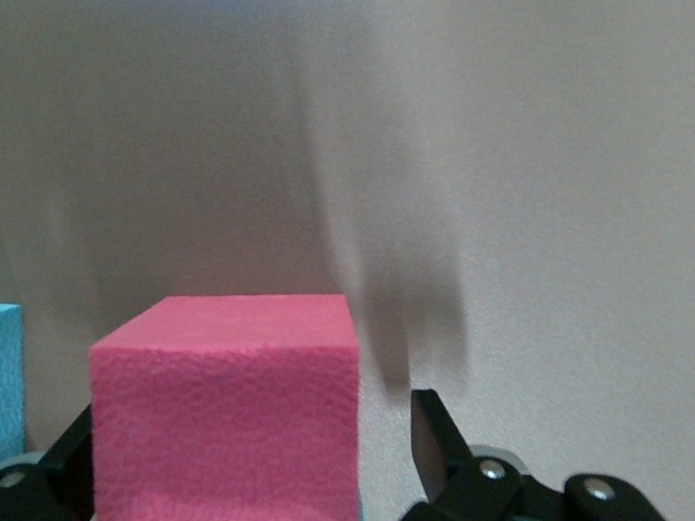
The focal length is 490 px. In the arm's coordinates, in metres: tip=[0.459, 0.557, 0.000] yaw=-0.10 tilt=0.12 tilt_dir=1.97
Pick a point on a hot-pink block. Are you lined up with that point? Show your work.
Hot-pink block: pixel (225, 408)
Going straight down, the gripper lands at: (269, 398)
Error right in the image: about -0.002 m
Error up in the image: about 0.021 m (measured in the arm's xy plane; from this camera angle, the point appears below the landing spot)
Image right, in the arm's axes = (cos(yaw), sin(yaw)) = (cos(-0.10), sin(-0.10)) = (0.995, -0.100)
Image up, in the arm's axes = (-sin(yaw), cos(yaw)) = (0.100, 0.995)
Move = error right * image right + error up * image up = -0.002 * (0.995, -0.100) + 0.021 * (0.100, 0.995) = (0.000, 0.021) m
Target = tip + move = (0.459, 0.557) + (0.000, 0.021) = (0.459, 0.578) m
Distance to move = sqrt(0.000^2 + 0.021^2) = 0.021 m
Lined up (within 0.02 m)? 0.021 >= 0.02, so no
